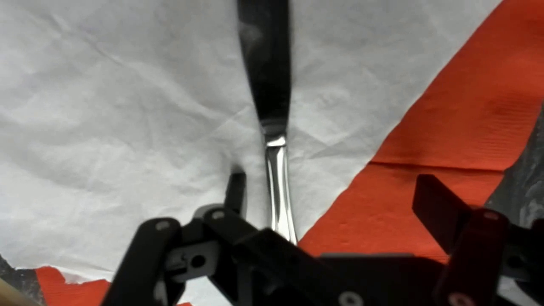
### Report the point-to-point distance between the white paper sheet near (127, 127) and pixel (116, 86). Tell me briefly.
roughly 2 cm

### Find the distance between pixel (242, 80) and the camera. Tell me briefly.
The depth is 13 cm.

### Work out how far the knife near (278, 183) is from the camera's viewpoint. Tell me briefly.
Approximately 16 cm.

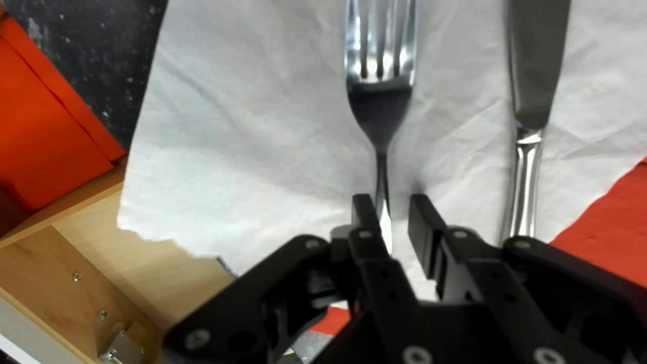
### Report the point-to-point distance between pixel (99, 36) and the fork near (380, 114). Tell me briefly.
roughly 12 cm

### Find the distance between the fork near (380, 114) and the camera. Tell me briefly.
The depth is 15 cm.

### Work out how far pixel (101, 238) is from the camera's viewpoint. Tell me briefly.
Approximately 41 cm.

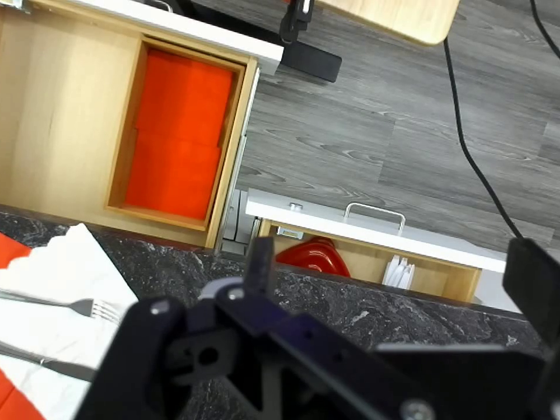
### Report the point-to-point distance between the drawer near (64, 134) and the desk near (175, 270). Tell me briefly.
roughly 30 cm

### Find the distance between the drawer near (64, 134) and the camera. Tell me briefly.
The depth is 70 cm.

### Work out how far pixel (535, 286) is from the camera's viewpoint. Tell me briefly.
Approximately 13 cm.

